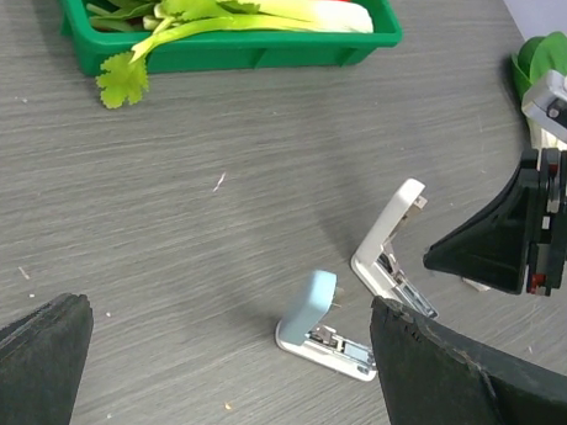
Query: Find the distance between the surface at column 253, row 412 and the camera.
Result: 37.8 centimetres, roughly.
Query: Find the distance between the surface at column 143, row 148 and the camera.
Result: 41.9 centimetres, roughly.
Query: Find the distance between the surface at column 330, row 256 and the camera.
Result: 48.0 centimetres, roughly.
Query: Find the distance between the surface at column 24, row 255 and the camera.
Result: 33.3 centimetres, roughly.
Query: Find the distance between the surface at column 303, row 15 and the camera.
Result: 49.1 centimetres, roughly.
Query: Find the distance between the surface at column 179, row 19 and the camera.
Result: 39.4 centimetres, roughly.
